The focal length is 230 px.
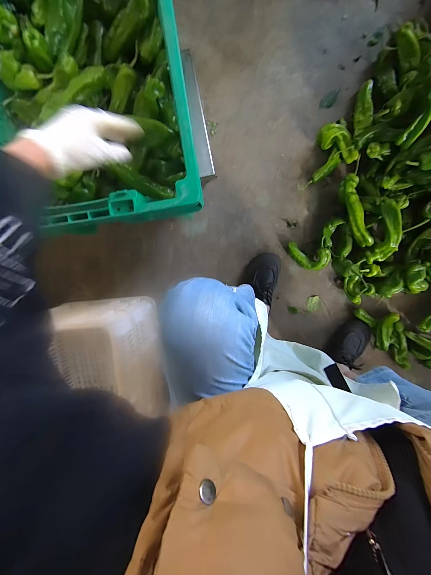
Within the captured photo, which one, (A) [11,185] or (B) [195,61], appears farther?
(B) [195,61]

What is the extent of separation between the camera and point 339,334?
0.726 metres

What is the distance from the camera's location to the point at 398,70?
59.0 cm

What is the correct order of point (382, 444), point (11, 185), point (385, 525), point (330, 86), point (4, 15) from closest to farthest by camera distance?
point (385, 525)
point (382, 444)
point (11, 185)
point (4, 15)
point (330, 86)

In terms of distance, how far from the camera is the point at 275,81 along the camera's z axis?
64.9cm

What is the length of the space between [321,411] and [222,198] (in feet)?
2.054

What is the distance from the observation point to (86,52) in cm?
49.5

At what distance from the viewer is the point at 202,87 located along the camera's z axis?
0.659 meters

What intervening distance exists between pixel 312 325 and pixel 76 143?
0.752m

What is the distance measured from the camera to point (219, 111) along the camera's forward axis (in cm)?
67.2

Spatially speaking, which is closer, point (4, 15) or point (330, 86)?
point (4, 15)

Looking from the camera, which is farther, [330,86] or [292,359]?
[330,86]

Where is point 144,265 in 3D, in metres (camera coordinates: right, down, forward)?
(-0.238, -0.073, 0.759)

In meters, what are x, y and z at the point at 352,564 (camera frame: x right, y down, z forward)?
(0.089, 0.179, 0.147)

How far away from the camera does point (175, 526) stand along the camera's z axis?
0.109 m

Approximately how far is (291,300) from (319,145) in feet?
1.518

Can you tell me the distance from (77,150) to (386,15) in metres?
0.893

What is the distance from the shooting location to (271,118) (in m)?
0.665

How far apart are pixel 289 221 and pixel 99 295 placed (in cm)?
68.4

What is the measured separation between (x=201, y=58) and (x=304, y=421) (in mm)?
902

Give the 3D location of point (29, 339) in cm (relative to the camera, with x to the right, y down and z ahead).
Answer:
(-22.1, 6.2, 27.0)

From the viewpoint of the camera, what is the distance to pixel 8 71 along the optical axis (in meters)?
0.405

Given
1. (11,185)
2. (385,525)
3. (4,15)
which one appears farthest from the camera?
(4,15)
